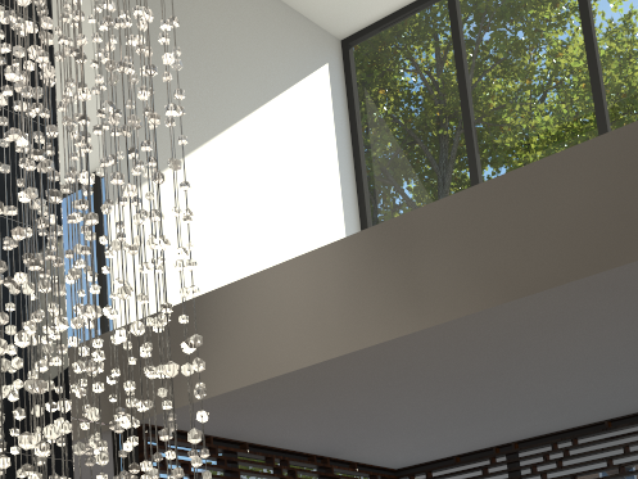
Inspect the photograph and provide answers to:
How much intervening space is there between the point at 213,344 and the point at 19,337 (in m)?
2.03

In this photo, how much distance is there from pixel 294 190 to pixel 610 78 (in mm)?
2006

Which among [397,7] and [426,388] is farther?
[397,7]

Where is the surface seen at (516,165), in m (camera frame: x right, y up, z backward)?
(1.23, 0.44, -7.11)

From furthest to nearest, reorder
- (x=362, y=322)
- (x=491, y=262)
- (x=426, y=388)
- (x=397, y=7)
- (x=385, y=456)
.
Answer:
(x=397, y=7) → (x=385, y=456) → (x=426, y=388) → (x=362, y=322) → (x=491, y=262)

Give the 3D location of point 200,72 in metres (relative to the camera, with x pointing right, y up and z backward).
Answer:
(-0.69, 0.95, -6.81)

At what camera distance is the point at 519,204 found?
426cm

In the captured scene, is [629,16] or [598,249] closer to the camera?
[598,249]

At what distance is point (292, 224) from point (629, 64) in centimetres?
220

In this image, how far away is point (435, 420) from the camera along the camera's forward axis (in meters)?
5.82

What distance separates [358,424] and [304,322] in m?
1.17

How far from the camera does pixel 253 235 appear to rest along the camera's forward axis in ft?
22.0

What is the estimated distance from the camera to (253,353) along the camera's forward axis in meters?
4.91

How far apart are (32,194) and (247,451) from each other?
110 inches

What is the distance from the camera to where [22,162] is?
382 centimetres

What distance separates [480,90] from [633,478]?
2729 millimetres

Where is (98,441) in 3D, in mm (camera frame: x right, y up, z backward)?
(-629, -568, -3099)

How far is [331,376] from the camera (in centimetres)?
488

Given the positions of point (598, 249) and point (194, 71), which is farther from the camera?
point (194, 71)

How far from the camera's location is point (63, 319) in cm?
316

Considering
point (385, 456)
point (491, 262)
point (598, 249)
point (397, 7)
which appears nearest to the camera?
point (598, 249)

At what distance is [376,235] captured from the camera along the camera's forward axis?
15.3 feet

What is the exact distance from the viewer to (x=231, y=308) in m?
5.06
